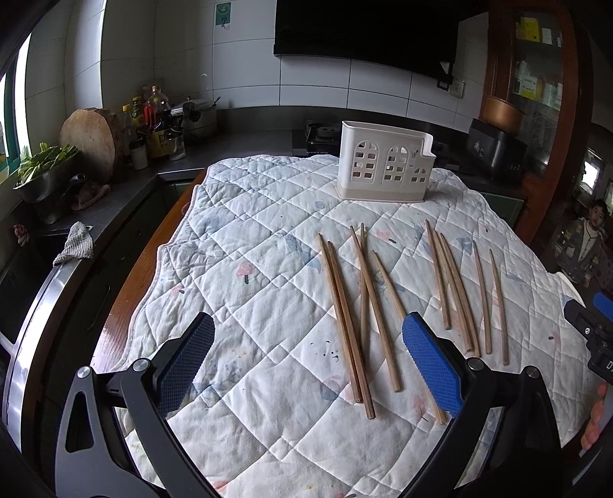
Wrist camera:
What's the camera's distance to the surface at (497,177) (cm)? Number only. 79.1
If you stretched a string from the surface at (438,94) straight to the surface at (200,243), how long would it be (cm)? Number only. 135.1
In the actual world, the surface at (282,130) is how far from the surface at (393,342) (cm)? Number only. 104.6
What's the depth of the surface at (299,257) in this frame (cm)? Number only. 31.4
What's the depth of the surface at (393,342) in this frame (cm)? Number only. 21.9
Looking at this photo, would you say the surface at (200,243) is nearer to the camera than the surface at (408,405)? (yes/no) no
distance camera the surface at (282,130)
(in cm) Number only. 100.9
